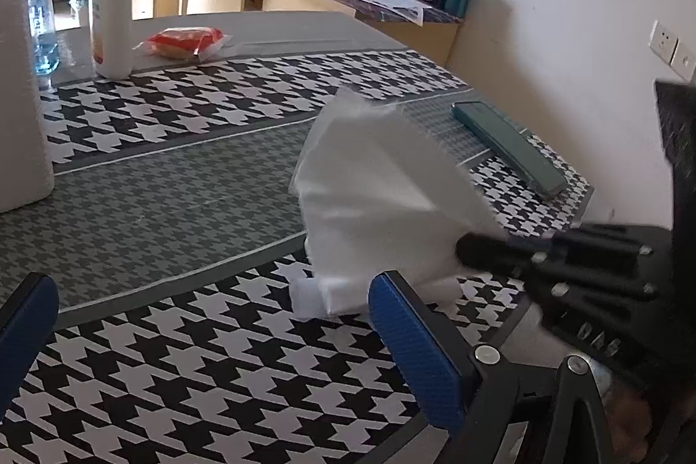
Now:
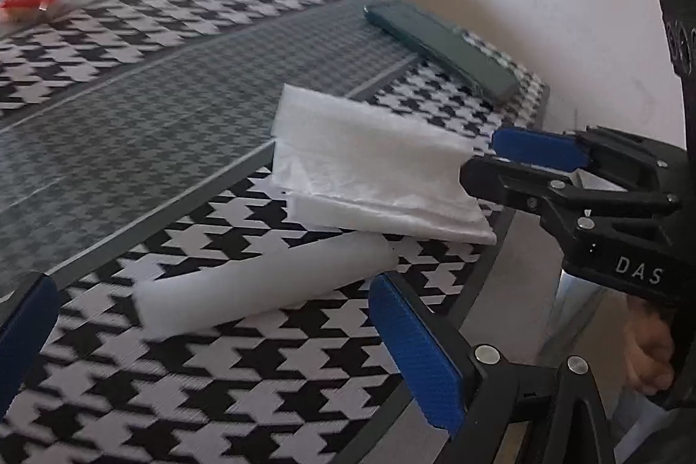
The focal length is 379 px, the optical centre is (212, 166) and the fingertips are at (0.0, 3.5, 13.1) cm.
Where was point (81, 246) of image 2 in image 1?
[228, 254]
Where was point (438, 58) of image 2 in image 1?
[505, 154]
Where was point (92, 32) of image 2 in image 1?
[238, 84]
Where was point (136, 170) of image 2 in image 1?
[272, 207]
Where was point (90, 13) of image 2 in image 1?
[234, 67]
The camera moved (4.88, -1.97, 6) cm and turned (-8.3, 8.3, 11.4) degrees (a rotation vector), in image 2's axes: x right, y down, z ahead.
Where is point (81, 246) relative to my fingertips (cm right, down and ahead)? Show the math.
Same point in image 1: (228, 254)
Lens distortion: too large to triangulate
Estimated depth: about 14.8 cm
Right of the camera: about -5.4 cm
Down from the camera: about 3.3 cm
Offset = (right, down, depth) - fingertips = (-5.4, 3.3, 14.8) - (0.0, 3.5, 13.1) = (-5.4, -0.2, 1.7) cm
Would the fingertips close on that exact spot? no
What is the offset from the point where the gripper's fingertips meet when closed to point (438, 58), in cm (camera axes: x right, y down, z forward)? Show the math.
Same point in image 1: (505, 154)
Lens distortion: too large to triangulate
Estimated depth: about 26.5 cm
Right of the camera: about 18.9 cm
Down from the camera: about -9.0 cm
Offset = (right, down, depth) - fingertips = (18.9, -9.0, 26.5) - (0.0, 3.5, 13.1) = (18.9, -12.5, 13.4) cm
Would the fingertips close on that exact spot? no
